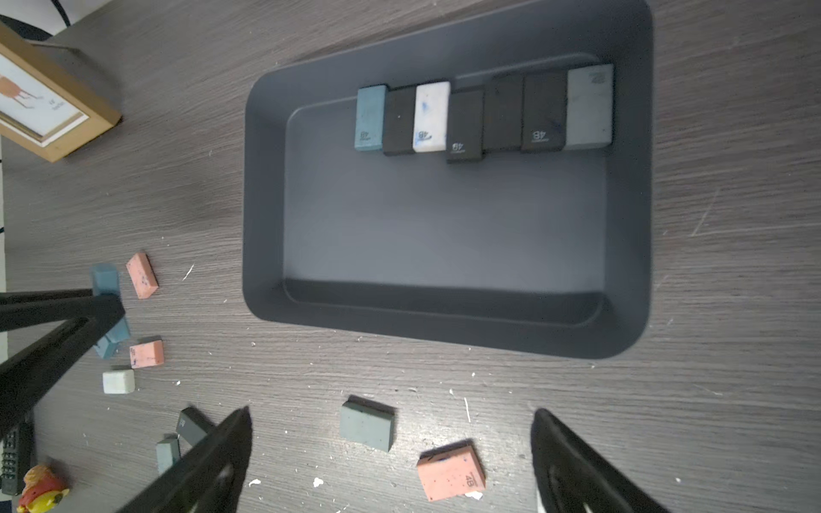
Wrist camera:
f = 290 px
- If the arm adds an item to the right end of the row formed by the pink eraser near 138,266 and the grey eraser near 366,424, which one does it go next to, the grey eraser near 366,424 or the pink eraser near 138,266?
A) the grey eraser
B) the pink eraser
- A
- If I'm looking into the lens and want the pink eraser near 138,266 moved next to the grey eraser near 366,424, do I move it to my right or left?
A) right
B) left
- B
